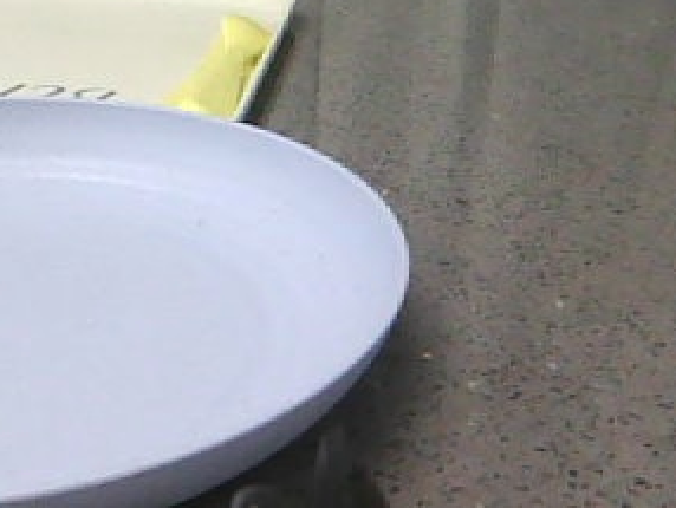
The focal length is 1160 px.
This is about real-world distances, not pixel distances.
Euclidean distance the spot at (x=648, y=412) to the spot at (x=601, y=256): 93 mm
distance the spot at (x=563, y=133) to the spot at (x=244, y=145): 166 mm
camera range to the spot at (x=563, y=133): 487 mm
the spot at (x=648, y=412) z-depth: 297 mm
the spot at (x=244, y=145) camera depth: 377 mm
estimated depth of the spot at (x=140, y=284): 339 mm
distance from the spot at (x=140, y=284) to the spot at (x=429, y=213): 113 mm
